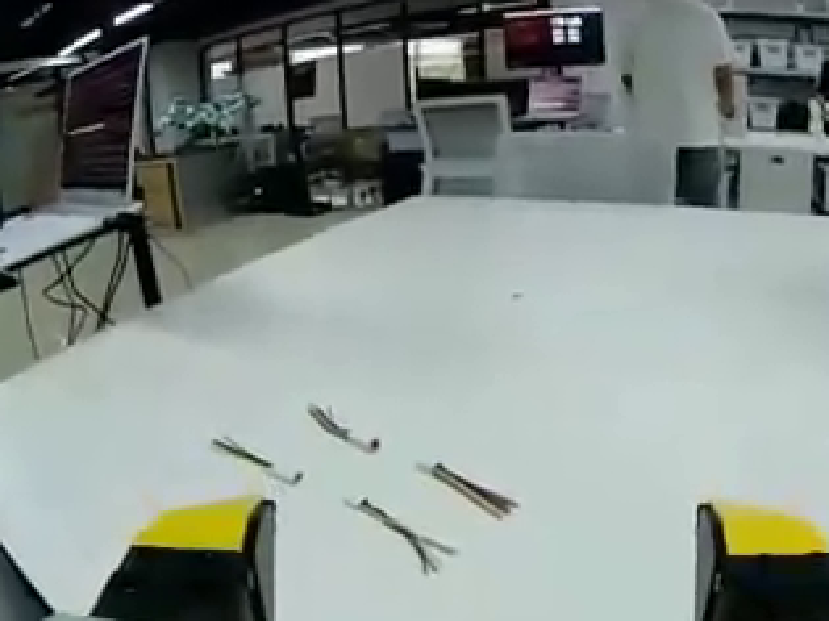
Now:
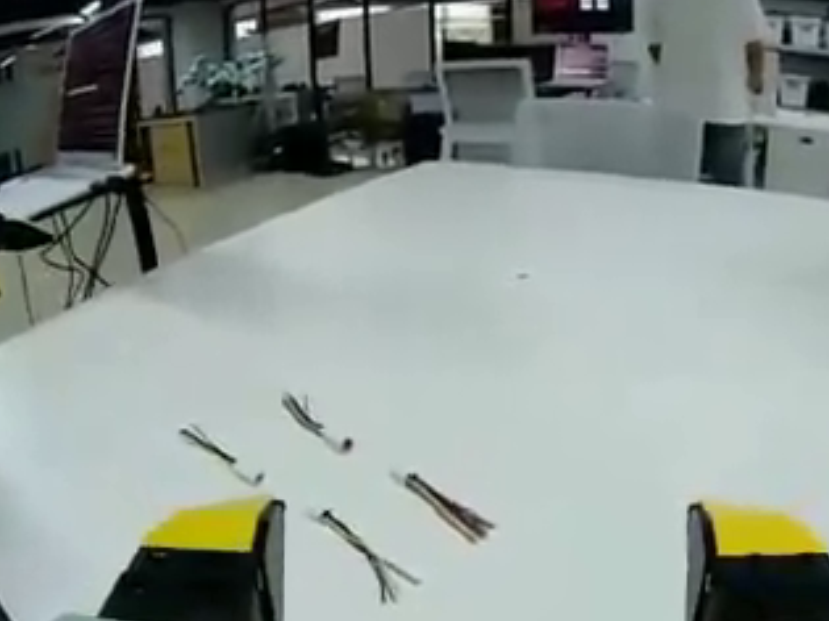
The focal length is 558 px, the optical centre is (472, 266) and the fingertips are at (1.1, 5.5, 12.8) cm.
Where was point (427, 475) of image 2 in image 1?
[451, 465]
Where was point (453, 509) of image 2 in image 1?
[479, 491]
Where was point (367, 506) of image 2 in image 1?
[397, 494]
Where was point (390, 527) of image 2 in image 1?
[422, 510]
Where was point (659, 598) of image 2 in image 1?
[668, 579]
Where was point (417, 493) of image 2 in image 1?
[443, 480]
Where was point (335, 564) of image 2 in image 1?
[371, 546]
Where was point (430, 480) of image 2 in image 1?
[454, 468]
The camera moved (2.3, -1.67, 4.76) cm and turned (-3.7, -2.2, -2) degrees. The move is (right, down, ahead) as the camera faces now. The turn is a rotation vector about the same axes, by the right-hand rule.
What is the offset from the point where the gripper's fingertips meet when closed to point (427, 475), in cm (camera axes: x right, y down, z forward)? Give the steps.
Same point in image 1: (451, 465)
Lens distortion: small
Without the rotation = (451, 465) rotated by (3.7, 2.2, 2) degrees = (466, 425)
Disparity in y = 425 - 475 = -50 px
Pixels from centre = 425 - 266 = 159 px
Depth = (focal length × move down - pixels from centre × move ahead) / disparity = (558 × (-1.67) - 159 × 4.76) / (-50) = (-931.86 - 756.84) / (-50) = -1688.7 / (-50) = 33.8 cm
Right of the camera ≈ -2.9 cm
Down from the camera ≈ 13.4 cm
From the fingertips = (right, down, depth) - fingertips = (-2.9, 13.4, 33.8) - (1.1, 5.5, 12.8) = (-4.0, 7.9, 21.0) cm
Would closing now pinch that exact spot? no
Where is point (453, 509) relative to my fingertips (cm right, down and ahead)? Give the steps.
Same point in image 1: (479, 491)
Lens distortion: noticeable, but triangulation still works here
Without the rotation = (479, 491) rotated by (3.7, 2.2, 2) degrees = (493, 451)
Disparity in y = 451 - 509 = -58 px
Pixels from centre = 451 - 266 = 185 px
Depth = (focal length × move down - pixels from centre × move ahead) / disparity = (558 × (-1.67) - 185 × 4.76) / (-58) = (-931.86 - 880.6) / (-58) = -1812.46 / (-58) = 31.2 cm
Right of the camera ≈ -1.1 cm
Down from the camera ≈ 14.6 cm
From the fingertips = (right, down, depth) - fingertips = (-1.1, 14.6, 31.2) - (1.1, 5.5, 12.8) = (-2.2, 9.1, 18.4) cm
Would closing now pinch that exact spot? no
